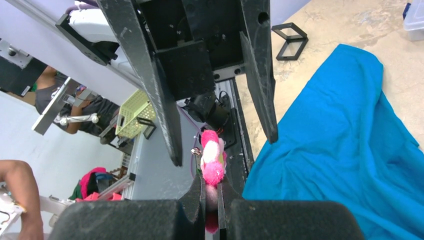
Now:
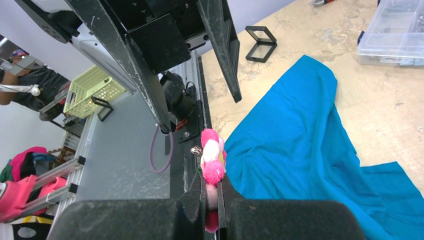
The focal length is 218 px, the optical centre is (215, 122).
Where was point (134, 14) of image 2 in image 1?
moved
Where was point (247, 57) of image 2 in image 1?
[277, 58]
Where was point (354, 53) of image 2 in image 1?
[401, 30]
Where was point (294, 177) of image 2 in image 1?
[342, 179]
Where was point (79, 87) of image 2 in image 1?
[127, 110]
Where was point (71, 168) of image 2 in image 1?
[124, 184]
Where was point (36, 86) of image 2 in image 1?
[95, 114]
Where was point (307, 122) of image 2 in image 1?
[350, 116]
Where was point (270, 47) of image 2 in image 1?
[301, 42]
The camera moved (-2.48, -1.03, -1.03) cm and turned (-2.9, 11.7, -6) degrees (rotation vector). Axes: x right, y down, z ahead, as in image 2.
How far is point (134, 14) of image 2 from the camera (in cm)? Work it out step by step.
Same point in image 1: it moved, so can't triangulate
Depth: about 18.1 cm
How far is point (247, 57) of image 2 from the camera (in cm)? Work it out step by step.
Same point in image 1: (277, 58)
Lens distortion: small
Without the rotation = (277, 58) rotated by (2.9, -11.7, 6) degrees = (238, 53)
Disparity in x = 238 - 247 = -9 px, too small to triangulate
Depth: about 64.9 cm
